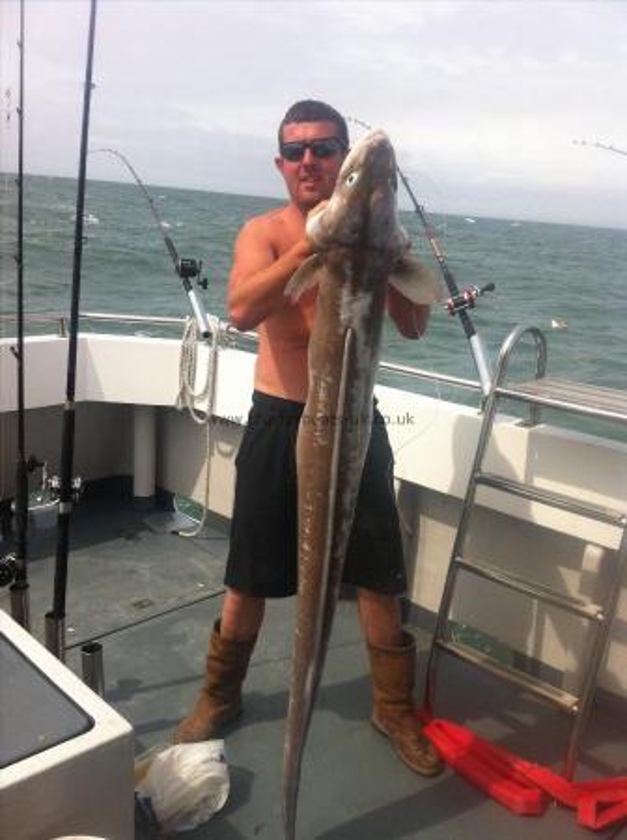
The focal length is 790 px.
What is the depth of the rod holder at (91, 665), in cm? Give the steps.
Endpoints: (93, 641), (96, 694)
True span ≈ 16.8 cm
Span in the image = √((96 − 93)² + (694 − 641)²) = 53 px
Distance = focal length × true span / span in the image = 790 × 16.8 / 53 = 250.4 cm
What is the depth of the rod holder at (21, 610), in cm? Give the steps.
Endpoints: (25, 585), (28, 631)
True span ≈ 15.4 cm
Span in the image = √((28 − 25)² + (631 − 585)²) = 46 px
Distance = focal length × true span / span in the image = 790 × 15.4 / 46 = 264.5 cm
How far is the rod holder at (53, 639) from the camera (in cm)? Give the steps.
Endpoints: (50, 611), (64, 661)
True span ≈ 17.2 cm
Span in the image = √((64 − 50)² + (661 − 611)²) = 52 px
Distance = focal length × true span / span in the image = 790 × 17.2 / 52 = 261.3 cm
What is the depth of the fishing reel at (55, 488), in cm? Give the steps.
Endpoints: (41, 486), (83, 489)
True span ≈ 15.8 cm
Span in the image = √((83 − 41)² + (489 − 486)²) = 42 px
Distance = focal length × true span / span in the image = 790 × 15.8 / 42 = 297.2 cm
